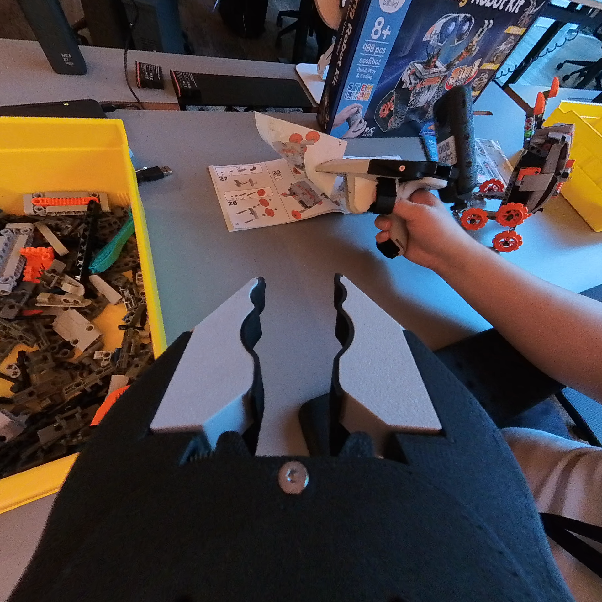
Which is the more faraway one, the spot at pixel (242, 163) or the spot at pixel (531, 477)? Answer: the spot at pixel (242, 163)
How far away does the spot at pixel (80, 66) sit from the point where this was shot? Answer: approx. 39.9 cm
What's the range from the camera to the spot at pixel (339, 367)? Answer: approx. 7.9 cm
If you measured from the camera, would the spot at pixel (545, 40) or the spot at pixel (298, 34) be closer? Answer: the spot at pixel (298, 34)
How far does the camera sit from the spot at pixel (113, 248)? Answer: approx. 26.6 cm
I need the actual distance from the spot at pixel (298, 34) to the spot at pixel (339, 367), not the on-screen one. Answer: approx. 233.5 cm
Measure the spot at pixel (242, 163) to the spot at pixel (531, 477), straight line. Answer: approx. 55.5 cm
